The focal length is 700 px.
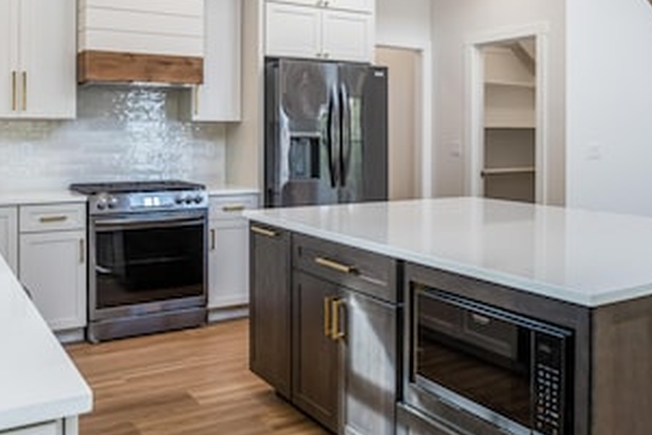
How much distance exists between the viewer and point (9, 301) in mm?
1526

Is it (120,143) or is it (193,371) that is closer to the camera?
(193,371)

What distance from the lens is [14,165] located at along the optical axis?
179 inches

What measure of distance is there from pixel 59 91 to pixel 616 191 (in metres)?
4.06

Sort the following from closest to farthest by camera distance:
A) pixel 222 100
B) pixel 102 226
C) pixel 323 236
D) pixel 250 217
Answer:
1. pixel 323 236
2. pixel 250 217
3. pixel 102 226
4. pixel 222 100

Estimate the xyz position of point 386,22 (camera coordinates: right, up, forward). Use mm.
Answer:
(528, 1699, 5939)

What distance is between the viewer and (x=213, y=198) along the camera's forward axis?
459 cm

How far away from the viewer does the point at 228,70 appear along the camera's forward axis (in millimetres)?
4950

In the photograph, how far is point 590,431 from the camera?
1.77 meters

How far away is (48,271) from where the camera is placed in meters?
4.10

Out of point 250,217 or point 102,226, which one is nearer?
point 250,217

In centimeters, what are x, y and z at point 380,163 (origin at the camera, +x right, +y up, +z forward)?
(40, 40, 506)

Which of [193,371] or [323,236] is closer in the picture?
[323,236]

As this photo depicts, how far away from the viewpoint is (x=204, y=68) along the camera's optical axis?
189 inches

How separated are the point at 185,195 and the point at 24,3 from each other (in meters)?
1.53

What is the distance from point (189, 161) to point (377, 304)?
297 centimetres

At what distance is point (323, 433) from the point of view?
299 centimetres

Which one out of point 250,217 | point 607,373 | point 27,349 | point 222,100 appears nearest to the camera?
point 27,349

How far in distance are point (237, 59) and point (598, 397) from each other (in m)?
3.79

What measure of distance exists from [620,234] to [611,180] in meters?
3.07

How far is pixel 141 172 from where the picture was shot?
4.94 m

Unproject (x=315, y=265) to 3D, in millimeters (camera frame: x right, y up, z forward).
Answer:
(-40, -181, 2840)

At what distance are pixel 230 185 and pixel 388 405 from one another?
294cm
